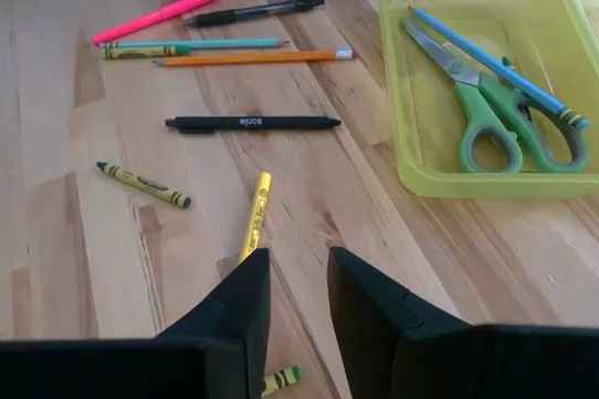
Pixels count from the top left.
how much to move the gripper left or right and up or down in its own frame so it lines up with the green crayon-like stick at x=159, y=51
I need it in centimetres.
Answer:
11.0 cm left, 7.0 cm up
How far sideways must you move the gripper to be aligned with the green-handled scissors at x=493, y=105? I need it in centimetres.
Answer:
16.5 cm right
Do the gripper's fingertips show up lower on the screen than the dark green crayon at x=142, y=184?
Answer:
Yes
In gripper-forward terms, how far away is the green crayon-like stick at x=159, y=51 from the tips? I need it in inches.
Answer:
10.8 in
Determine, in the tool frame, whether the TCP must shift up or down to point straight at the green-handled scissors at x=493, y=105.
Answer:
Up
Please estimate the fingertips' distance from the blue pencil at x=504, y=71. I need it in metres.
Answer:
0.264 m
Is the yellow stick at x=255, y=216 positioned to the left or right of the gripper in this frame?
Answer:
Left
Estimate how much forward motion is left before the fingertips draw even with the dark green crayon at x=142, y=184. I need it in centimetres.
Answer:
16.8 cm
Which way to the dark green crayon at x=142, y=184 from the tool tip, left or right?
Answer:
Left
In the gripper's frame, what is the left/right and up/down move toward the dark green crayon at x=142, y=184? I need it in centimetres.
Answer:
10.4 cm left, 2.9 cm down
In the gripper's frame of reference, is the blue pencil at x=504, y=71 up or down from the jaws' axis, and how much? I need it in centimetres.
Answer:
5.4 cm up
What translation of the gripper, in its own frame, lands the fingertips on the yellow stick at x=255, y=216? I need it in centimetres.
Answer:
1.6 cm left, 4.3 cm down, 13.7 cm forward
